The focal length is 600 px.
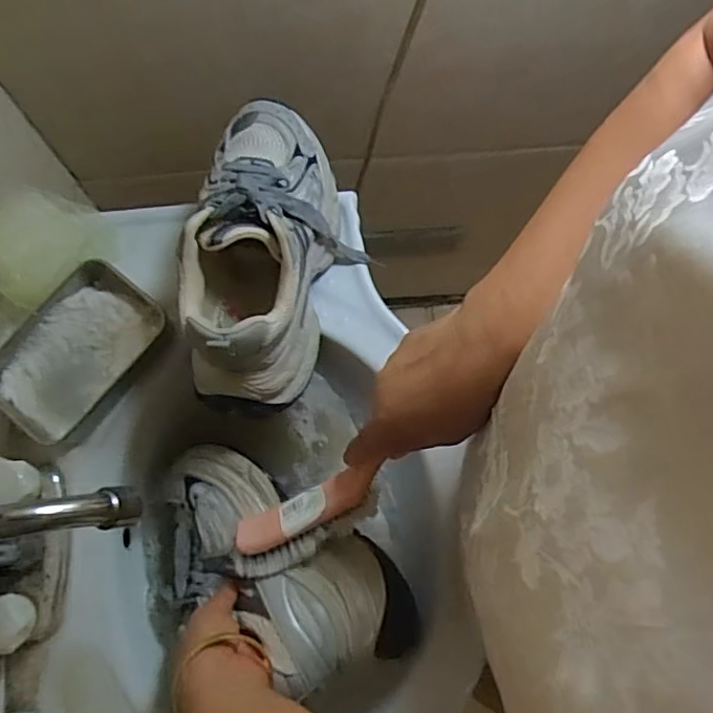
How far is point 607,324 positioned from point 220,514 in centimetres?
38.2

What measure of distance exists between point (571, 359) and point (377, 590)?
28.2 cm

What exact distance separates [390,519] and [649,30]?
1.774 ft

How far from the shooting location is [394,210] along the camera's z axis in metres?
0.925

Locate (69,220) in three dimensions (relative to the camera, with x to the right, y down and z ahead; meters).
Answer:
(-0.257, -0.121, 0.539)

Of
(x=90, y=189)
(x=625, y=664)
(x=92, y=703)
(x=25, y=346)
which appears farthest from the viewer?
(x=90, y=189)

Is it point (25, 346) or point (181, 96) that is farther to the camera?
point (181, 96)

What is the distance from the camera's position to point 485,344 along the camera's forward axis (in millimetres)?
327

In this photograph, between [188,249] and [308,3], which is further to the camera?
[308,3]

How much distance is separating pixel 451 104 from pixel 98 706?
0.670 meters

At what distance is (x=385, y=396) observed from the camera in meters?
0.367

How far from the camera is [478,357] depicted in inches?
12.98

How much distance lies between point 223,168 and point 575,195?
27.9 centimetres

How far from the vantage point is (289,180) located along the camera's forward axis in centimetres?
48.2

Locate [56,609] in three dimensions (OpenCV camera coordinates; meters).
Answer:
(-0.241, 0.203, 0.483)

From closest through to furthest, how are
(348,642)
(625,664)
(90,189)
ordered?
(625,664) → (348,642) → (90,189)

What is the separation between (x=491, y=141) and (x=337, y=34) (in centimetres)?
24.4

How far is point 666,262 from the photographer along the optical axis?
0.575 feet

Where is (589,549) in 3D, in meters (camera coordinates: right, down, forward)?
(0.069, 0.058, 0.179)

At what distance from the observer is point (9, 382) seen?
51.8cm

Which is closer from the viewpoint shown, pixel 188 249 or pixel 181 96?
pixel 188 249

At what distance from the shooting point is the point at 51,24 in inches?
21.32

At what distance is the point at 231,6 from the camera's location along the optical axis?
540mm
